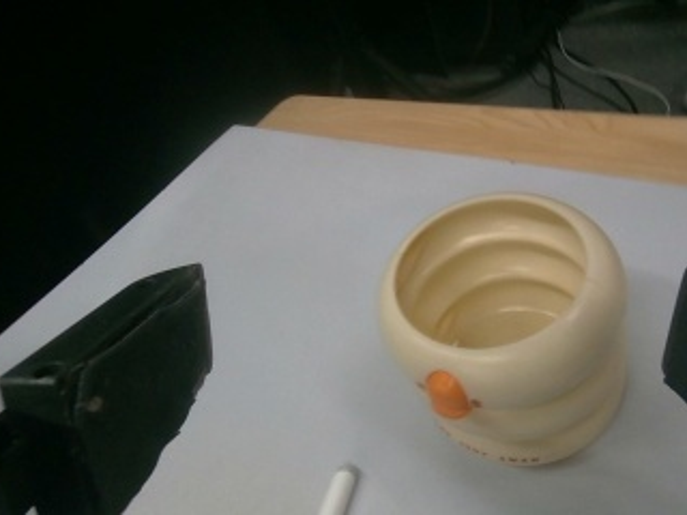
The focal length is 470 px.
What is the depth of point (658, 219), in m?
0.298
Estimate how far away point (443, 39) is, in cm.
150.9
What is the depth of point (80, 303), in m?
0.464
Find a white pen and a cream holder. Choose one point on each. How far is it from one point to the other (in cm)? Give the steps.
White pen: pixel (340, 488), depth ≈ 24.3 cm
Cream holder: pixel (503, 292), depth ≈ 23.7 cm
Offset across the image ≈ 13.2 cm
Depth offset = 24.3 - 23.7 = 0.6 cm
Distance = √(offset across the image² + depth offset²) = √(13.2² + 0.6²) = 13.2 cm
